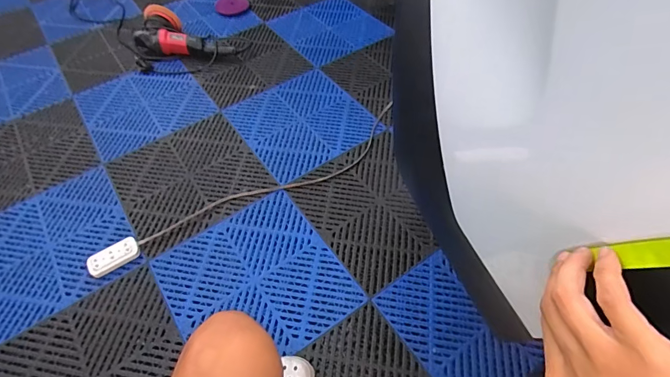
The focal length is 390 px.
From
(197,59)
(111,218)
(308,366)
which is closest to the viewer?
(308,366)

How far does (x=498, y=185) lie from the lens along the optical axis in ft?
1.494

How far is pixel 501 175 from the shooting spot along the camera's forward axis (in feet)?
1.483

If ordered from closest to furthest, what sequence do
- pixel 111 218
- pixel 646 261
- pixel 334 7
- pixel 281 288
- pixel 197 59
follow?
pixel 646 261 → pixel 281 288 → pixel 111 218 → pixel 197 59 → pixel 334 7

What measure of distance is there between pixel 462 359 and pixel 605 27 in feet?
2.218

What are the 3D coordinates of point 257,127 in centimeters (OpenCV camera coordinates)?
(-25.2, -19.9, 123.5)

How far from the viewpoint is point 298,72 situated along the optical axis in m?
1.397

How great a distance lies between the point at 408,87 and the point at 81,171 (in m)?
1.070

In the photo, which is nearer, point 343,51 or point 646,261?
point 646,261

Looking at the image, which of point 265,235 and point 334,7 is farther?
point 334,7

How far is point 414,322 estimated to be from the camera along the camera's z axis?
89.6 cm

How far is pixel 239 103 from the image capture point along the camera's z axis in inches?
51.21

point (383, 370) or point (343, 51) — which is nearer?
point (383, 370)

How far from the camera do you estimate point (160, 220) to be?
3.404ft

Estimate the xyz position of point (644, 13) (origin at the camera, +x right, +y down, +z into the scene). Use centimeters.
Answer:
(36.7, -20.9, 47.2)

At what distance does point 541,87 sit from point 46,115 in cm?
143.3

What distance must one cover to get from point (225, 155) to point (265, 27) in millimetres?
679

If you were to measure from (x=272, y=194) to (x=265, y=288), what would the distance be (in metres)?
0.270

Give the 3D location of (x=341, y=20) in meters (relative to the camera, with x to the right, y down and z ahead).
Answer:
(0.025, -0.693, 1.576)

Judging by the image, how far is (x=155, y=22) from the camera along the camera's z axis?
140.6 cm

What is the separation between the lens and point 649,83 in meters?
0.441

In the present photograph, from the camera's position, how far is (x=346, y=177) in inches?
44.23

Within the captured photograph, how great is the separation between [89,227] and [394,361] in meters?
0.846
